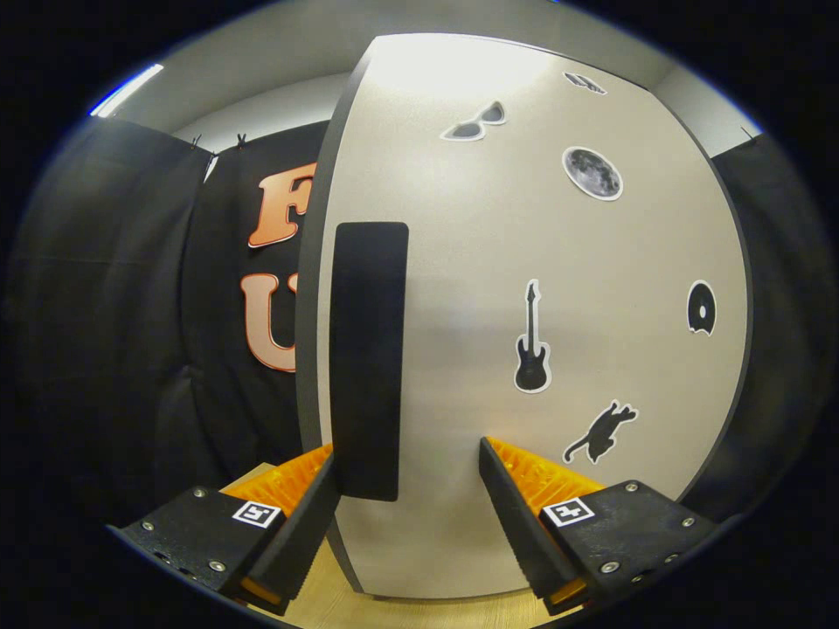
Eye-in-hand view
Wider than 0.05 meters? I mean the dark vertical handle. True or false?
False

